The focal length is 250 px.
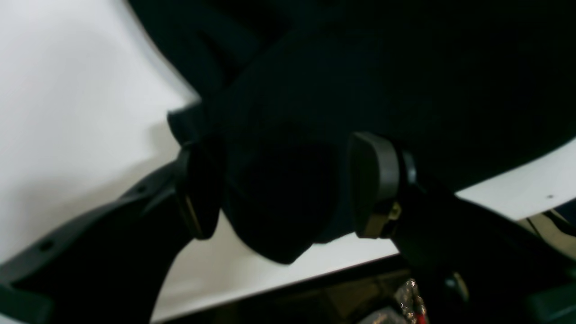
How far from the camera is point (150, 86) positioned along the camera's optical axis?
0.14 metres

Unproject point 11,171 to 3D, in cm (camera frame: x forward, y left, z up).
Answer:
(17.7, 20.9, -0.5)

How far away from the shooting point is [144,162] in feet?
0.52

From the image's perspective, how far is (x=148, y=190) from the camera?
7.5cm

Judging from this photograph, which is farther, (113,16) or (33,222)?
(33,222)

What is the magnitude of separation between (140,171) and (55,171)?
2.71 inches

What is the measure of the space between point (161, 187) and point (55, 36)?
0.446 ft

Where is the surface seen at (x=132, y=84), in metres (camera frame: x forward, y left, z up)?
(0.140, 0.092, 0.046)

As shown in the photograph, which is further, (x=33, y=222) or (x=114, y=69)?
(x=33, y=222)

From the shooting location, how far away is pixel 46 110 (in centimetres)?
15.4

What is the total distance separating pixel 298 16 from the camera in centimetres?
12.5

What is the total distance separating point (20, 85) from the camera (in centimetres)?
15.0

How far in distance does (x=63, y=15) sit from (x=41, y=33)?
0.75 inches

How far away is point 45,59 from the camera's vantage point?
0.14 meters

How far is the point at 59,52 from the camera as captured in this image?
0.454 ft

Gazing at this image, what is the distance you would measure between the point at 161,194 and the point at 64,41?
0.439ft

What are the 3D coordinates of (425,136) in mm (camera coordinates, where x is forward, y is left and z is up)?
(154, -84, 18)

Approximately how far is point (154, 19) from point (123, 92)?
1.84 inches

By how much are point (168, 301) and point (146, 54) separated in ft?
0.65

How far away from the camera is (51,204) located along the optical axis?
0.603ft
